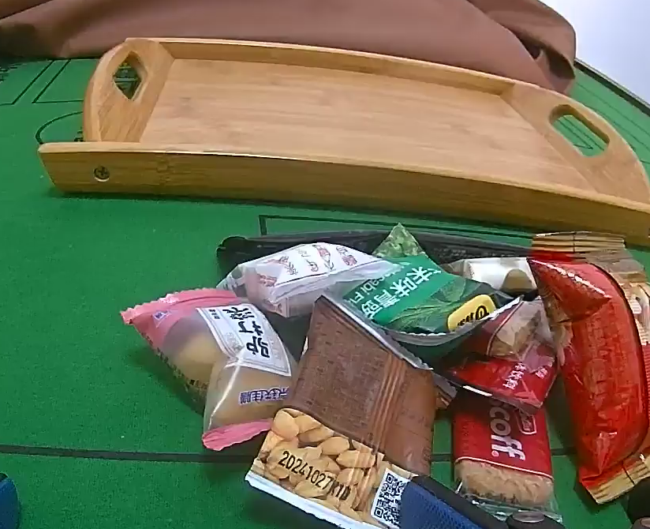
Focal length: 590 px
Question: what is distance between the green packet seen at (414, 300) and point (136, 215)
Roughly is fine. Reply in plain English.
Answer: The estimated distance from point (136, 215) to the green packet seen at (414, 300) is 14 cm.

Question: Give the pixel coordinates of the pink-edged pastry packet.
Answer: (216, 356)

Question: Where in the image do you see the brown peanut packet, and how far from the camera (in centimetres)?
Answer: (354, 418), 16 cm

